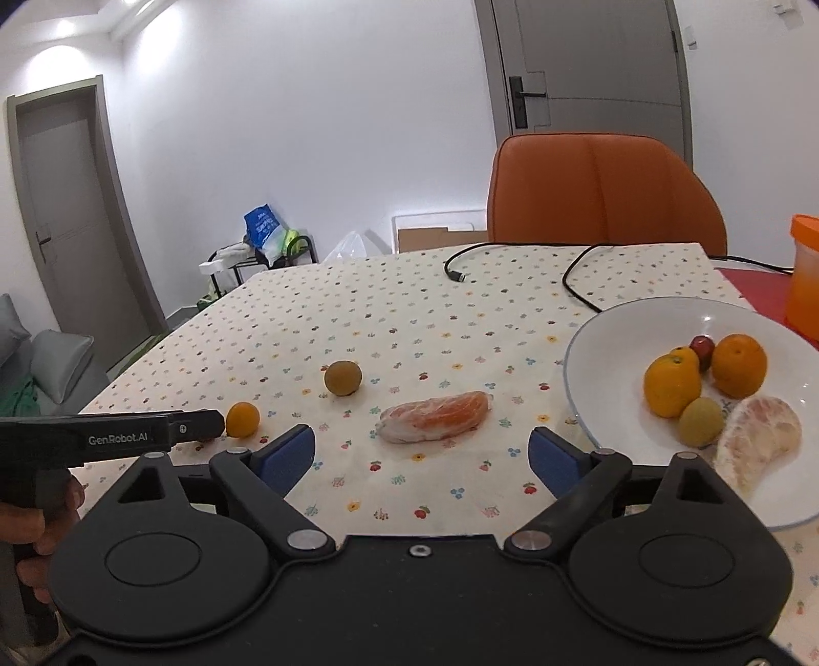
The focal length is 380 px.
### Relative to the camera, is the brown-green round fruit near [342, 378] closer or farther than the orange near [672, 382]?
Farther.

### Give the horizontal direction the orange near [672, 382] has to move in to be centred in the image.
Left.

### Pretend the robot grabs the orange near [672, 382] and brings it to the brown-green round fruit near [342, 378]. Does the gripper carry it left or right in the frame?
Left.

### Getting the orange near [672, 382] to the peeled pomelo segment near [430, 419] means moving it which way on screen, right or left?
Left.

### Compared with 1 cm, is the brown-green round fruit near [342, 378] narrower?
No.

